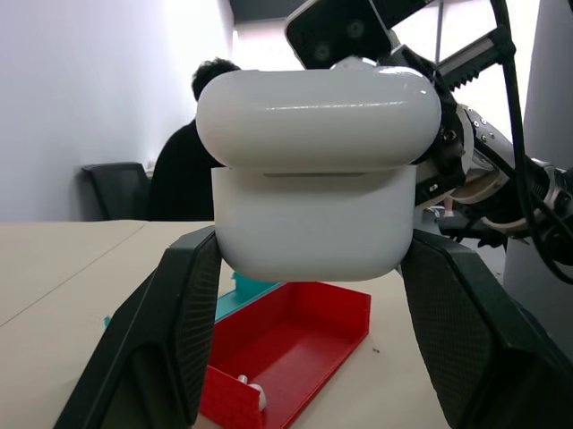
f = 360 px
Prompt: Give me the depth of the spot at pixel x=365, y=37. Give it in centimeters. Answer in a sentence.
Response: It's 16.4 centimetres away.

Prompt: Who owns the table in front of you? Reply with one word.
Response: Unknown

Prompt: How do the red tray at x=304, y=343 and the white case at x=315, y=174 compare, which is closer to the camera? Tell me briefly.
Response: Looks like the white case.

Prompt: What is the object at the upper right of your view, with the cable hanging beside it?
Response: It is part of a robot arm.

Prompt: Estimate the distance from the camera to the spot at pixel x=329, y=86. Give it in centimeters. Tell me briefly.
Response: About 7.2 centimetres.

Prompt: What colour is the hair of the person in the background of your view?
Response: Black or very dark

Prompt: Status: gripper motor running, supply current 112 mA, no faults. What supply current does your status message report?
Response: 112 mA

